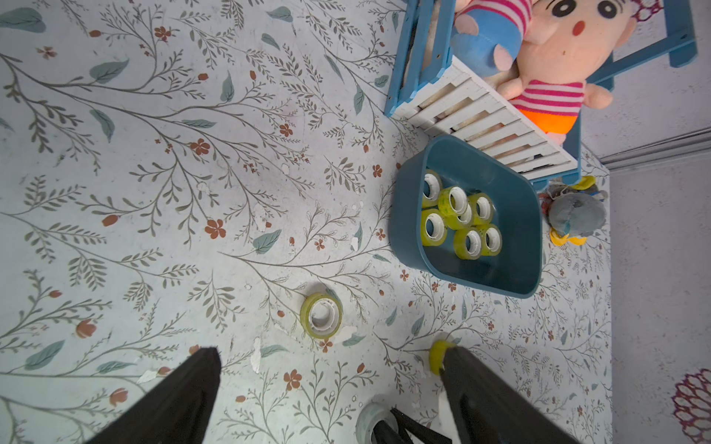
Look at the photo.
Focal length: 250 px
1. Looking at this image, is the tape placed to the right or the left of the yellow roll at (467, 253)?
Left.
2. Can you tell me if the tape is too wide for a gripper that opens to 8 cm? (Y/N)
N.
